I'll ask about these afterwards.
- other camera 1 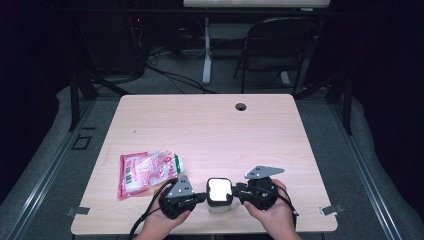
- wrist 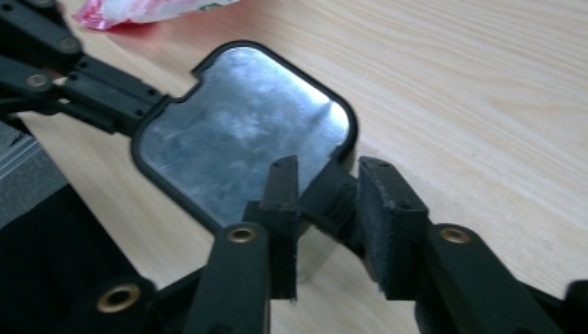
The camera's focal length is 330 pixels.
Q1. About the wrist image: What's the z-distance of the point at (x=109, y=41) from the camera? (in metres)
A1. Approximately 0.328 meters.

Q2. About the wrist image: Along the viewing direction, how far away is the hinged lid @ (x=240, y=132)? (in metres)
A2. Approximately 0.146 meters.

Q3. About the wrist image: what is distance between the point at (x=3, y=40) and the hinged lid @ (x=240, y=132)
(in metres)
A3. Approximately 0.104 meters.

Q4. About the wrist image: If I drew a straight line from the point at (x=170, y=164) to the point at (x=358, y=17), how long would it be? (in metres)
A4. Approximately 0.223 meters.

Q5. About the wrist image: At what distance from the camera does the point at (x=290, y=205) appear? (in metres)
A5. Approximately 0.078 meters.

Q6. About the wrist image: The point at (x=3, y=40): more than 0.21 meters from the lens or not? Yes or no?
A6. No.

